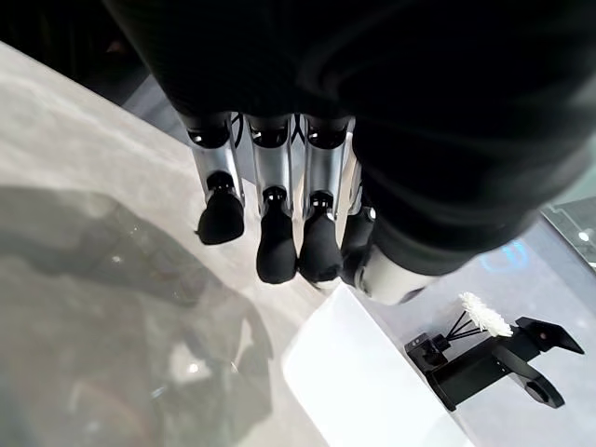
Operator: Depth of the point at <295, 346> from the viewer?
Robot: approximately 18.2 centimetres
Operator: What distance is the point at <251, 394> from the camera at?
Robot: approximately 12.5 centimetres
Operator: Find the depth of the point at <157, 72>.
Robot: approximately 6.4 centimetres
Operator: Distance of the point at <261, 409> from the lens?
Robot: approximately 12.4 centimetres
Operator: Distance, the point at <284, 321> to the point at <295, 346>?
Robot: approximately 1.7 centimetres
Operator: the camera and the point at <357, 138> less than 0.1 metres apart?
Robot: yes
